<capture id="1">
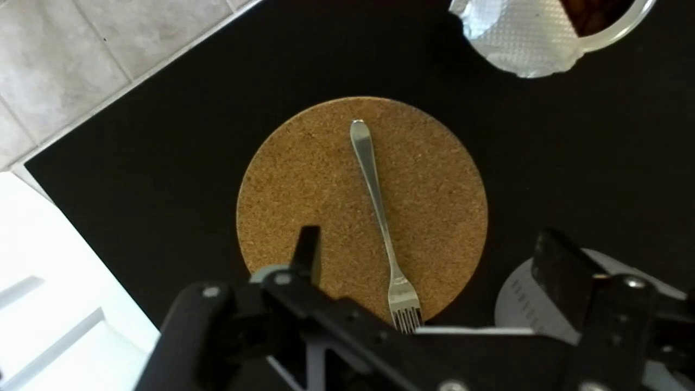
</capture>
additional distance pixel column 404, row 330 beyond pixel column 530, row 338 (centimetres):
20.8
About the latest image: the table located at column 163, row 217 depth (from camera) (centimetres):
29.3
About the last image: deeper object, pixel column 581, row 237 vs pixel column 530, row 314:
pixel column 581, row 237
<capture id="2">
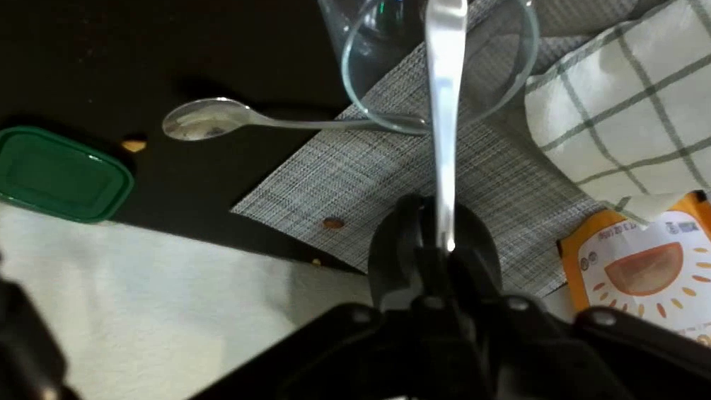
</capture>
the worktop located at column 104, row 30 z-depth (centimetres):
29.3
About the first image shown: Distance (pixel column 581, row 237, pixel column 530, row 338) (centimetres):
24.6
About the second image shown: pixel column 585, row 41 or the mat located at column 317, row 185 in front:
pixel column 585, row 41
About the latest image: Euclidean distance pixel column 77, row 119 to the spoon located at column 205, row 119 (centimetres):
9.0
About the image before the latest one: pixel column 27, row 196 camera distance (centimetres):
102.5
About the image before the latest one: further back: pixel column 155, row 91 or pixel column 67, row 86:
pixel column 67, row 86
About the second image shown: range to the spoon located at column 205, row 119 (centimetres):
33.3
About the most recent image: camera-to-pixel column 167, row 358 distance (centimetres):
41.6
